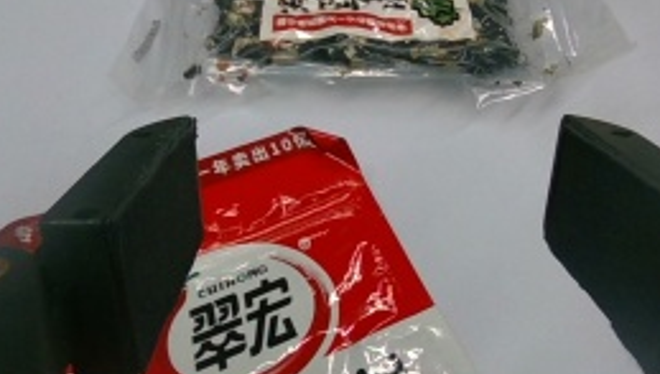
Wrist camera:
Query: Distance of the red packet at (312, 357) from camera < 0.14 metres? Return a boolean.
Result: False
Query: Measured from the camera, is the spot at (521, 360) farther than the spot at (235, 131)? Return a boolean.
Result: False
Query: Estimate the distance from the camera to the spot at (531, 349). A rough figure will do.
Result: Roughly 0.22 metres
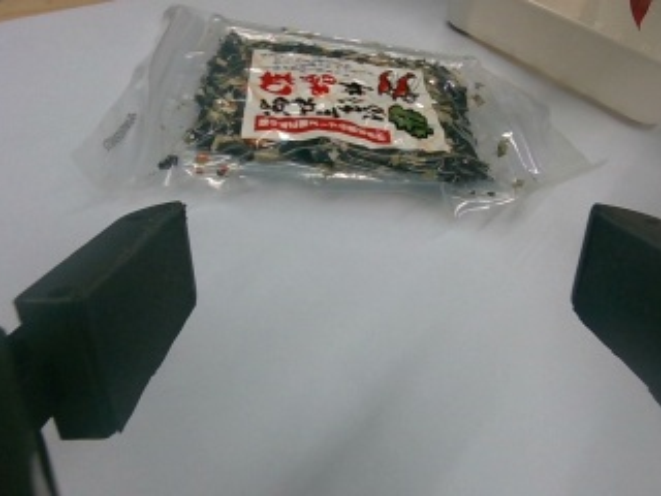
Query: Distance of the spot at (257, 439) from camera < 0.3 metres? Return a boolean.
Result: True
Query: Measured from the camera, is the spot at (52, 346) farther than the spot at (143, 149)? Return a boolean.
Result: False
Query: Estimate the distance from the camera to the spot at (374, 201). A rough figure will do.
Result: Roughly 0.25 metres
